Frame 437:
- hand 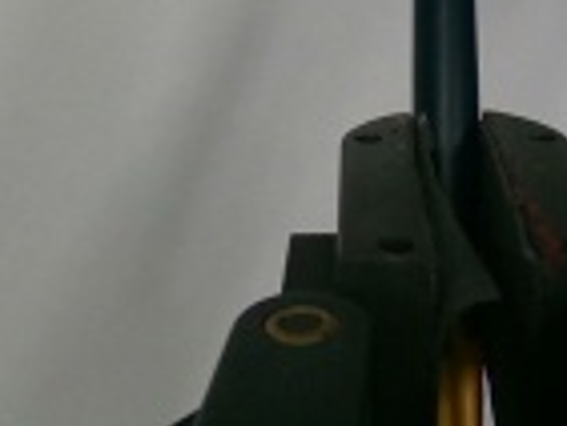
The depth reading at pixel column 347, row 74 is 188mm.
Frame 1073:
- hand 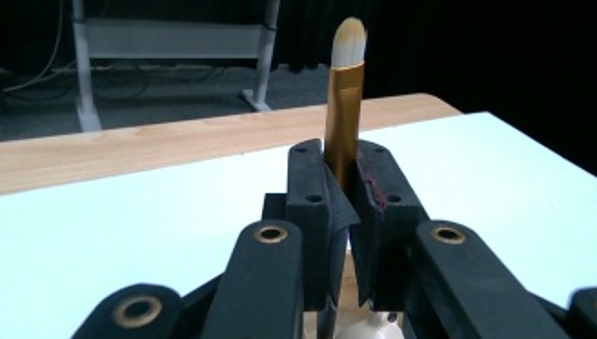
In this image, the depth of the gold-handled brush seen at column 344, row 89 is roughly 94mm.
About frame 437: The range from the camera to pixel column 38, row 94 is 193mm.
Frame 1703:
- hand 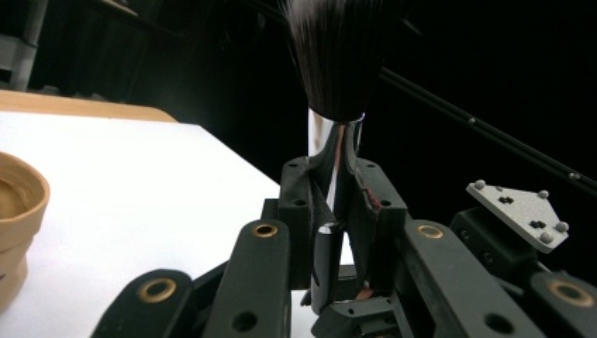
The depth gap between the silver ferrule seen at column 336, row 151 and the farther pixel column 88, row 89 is 1947mm.
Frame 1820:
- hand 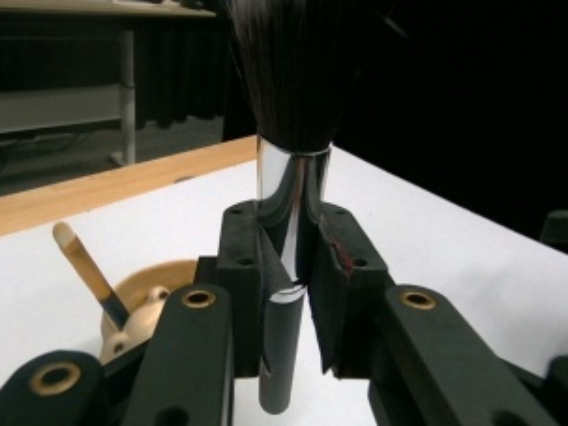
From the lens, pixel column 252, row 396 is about 260mm away.
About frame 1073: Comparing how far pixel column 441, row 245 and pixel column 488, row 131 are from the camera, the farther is pixel column 488, row 131.
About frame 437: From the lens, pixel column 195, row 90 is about 191mm away.
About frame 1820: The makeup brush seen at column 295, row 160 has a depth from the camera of 82mm.
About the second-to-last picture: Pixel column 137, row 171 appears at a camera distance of 365mm.
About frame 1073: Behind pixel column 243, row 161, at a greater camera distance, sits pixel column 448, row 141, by 112mm.
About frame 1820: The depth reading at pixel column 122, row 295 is 213mm.
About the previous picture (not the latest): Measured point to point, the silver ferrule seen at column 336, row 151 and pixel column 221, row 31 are 1556mm apart.
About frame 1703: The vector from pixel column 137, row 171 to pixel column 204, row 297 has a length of 349mm.
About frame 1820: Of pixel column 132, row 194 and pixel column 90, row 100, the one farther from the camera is pixel column 90, row 100.
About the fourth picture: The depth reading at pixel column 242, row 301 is 76mm.
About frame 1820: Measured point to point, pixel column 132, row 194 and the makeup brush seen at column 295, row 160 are 419mm apart.
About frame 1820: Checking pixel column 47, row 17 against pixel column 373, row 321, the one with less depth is pixel column 373, row 321.
